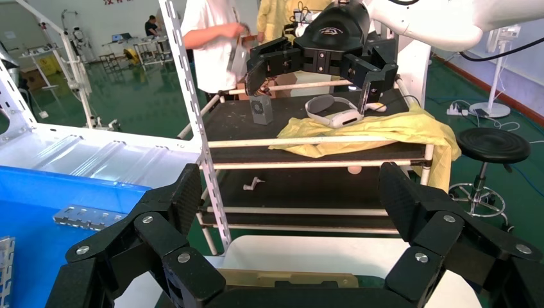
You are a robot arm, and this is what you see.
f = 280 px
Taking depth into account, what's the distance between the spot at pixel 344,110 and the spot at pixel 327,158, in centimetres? approximately 31.9 centimetres
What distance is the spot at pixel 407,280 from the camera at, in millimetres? approximately 76 millimetres
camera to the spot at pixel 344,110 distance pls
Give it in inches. approximately 52.3 inches
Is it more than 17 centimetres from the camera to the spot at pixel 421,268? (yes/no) no
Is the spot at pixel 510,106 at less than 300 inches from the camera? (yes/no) yes
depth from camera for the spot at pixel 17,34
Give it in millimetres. approximately 4437 millimetres
